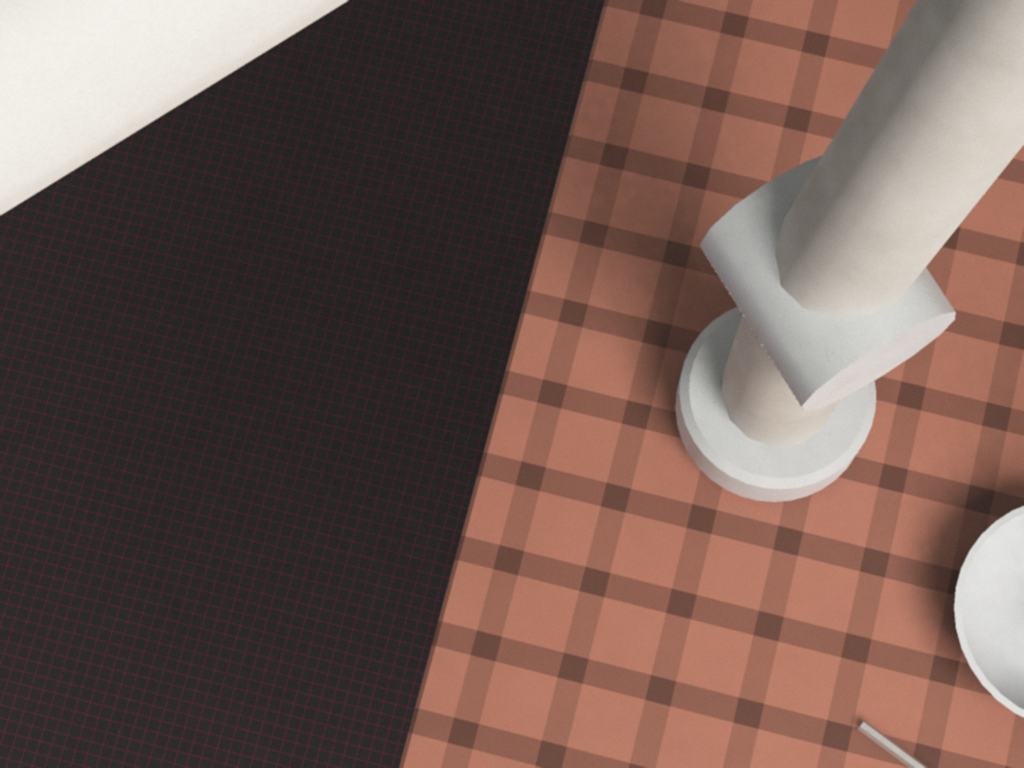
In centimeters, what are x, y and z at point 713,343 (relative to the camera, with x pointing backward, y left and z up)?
(-96.1, -9.0, 1.8)

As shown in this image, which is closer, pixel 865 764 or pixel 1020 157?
pixel 865 764

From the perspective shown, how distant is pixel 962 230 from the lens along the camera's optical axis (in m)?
1.011

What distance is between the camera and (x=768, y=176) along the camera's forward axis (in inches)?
40.11

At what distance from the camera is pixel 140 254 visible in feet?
6.425

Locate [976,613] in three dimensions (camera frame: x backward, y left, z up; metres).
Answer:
(-0.952, -0.205, -0.101)

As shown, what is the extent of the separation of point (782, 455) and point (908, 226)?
269 mm

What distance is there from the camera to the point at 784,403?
2.887 feet

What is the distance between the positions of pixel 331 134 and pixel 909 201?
1.354 metres

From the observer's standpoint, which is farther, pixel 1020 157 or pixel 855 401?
pixel 1020 157

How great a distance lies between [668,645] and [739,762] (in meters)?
0.060

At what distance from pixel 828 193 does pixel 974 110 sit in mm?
100

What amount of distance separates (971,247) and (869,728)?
9.09 inches

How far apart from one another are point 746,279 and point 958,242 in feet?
0.842

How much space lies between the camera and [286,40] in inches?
79.20

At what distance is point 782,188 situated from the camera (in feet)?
2.550

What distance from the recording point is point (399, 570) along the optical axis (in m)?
1.882

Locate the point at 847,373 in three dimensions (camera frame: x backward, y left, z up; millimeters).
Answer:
(-779, -121, 4)

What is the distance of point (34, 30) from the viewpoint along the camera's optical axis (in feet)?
0.958

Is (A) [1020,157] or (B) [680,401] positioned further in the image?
(A) [1020,157]

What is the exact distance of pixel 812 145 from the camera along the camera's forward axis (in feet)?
3.355
